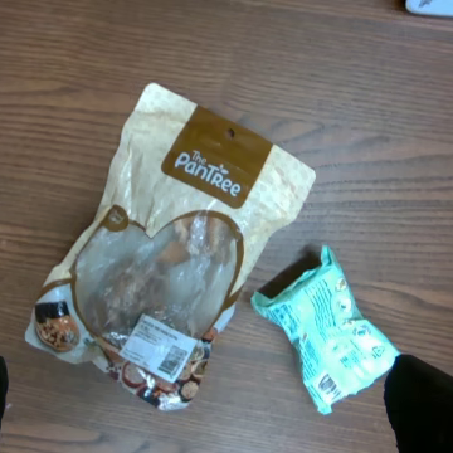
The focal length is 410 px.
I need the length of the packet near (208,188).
218 mm
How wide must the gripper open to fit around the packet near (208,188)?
131 mm
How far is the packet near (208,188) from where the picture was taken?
307 mm
